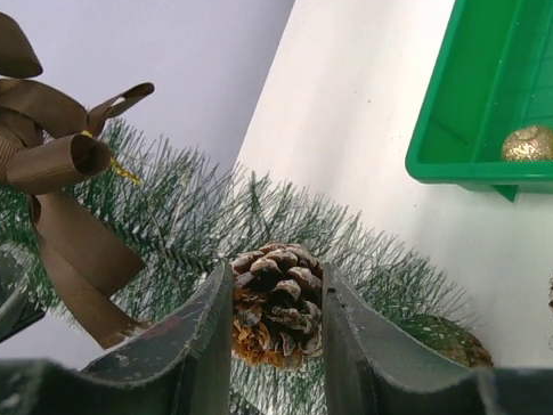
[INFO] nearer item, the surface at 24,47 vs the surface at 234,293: The surface at 234,293
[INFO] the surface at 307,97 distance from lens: 614 millimetres
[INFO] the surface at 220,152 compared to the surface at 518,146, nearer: The surface at 518,146
